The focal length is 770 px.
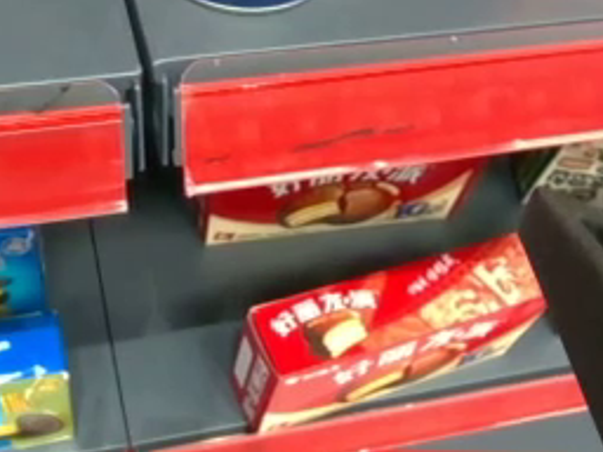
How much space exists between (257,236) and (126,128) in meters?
0.471

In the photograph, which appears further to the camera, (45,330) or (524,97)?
(45,330)

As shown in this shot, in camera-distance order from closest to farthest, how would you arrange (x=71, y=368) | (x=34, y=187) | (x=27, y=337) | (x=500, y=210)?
(x=34, y=187) → (x=27, y=337) → (x=71, y=368) → (x=500, y=210)

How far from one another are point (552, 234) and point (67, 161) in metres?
0.195

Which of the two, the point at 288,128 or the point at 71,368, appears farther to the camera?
the point at 71,368

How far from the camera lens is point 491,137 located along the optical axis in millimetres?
343

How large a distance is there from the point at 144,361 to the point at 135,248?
11.3 cm

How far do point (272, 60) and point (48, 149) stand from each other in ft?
0.299

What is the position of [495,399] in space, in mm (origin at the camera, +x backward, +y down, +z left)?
(-719, 154, -169)

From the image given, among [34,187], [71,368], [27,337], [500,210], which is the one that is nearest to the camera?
[34,187]

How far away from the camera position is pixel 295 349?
0.564 metres

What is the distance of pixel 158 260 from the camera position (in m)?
0.706

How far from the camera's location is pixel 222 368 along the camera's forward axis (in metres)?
0.665

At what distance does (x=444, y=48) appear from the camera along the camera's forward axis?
0.311 meters

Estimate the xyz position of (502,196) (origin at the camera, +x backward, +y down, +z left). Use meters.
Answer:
(-0.822, -0.030, -0.199)

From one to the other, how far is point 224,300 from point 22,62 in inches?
18.03

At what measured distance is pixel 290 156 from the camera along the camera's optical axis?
31.8 centimetres

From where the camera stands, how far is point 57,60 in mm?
266

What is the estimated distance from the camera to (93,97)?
271 mm

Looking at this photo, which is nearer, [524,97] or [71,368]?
[524,97]

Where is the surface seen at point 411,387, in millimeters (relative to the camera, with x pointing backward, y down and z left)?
(-683, 139, -91)

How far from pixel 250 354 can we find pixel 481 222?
316mm

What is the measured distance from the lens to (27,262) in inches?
22.15
